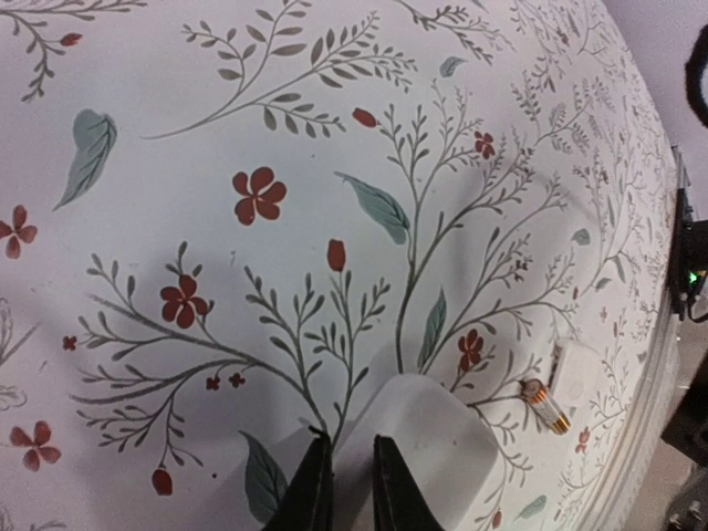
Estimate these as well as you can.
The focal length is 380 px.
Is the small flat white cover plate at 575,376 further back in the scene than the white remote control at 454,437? Yep.
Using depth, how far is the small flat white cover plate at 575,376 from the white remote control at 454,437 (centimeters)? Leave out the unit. 9.9
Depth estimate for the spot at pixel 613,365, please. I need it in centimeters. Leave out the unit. 21.0
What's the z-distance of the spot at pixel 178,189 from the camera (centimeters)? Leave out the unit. 9.2
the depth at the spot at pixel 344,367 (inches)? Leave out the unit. 4.4
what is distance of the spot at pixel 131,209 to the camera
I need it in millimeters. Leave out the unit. 85
